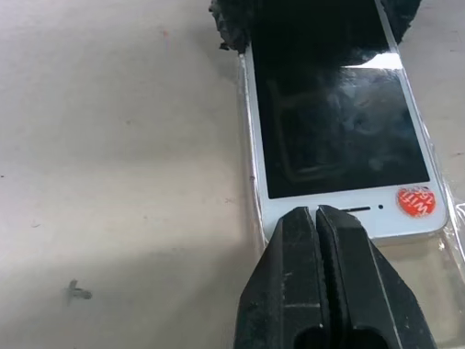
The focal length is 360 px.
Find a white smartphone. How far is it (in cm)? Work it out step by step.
Pixel: (339, 139)
Edges: (249, 117), (414, 102)
Size in the image = √((414 − 249)² + (117 − 102)²) = 166 px
Real size ≈ 5.3 cm
Distance = focal length × real size ÷ size in the image = 360 × 5.3 ÷ 166 = 11.5 cm
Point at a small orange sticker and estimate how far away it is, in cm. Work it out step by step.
Pixel: (417, 201)
Edges: (398, 202), (435, 202)
Size in the image = 435 − 398 = 37 px
Real size ≈ 1.1 cm
Distance = focal length × real size ÷ size in the image = 360 × 1.1 ÷ 37 = 10.7 cm
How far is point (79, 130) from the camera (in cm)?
12.5
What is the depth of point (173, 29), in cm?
15.1
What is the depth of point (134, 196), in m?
0.112
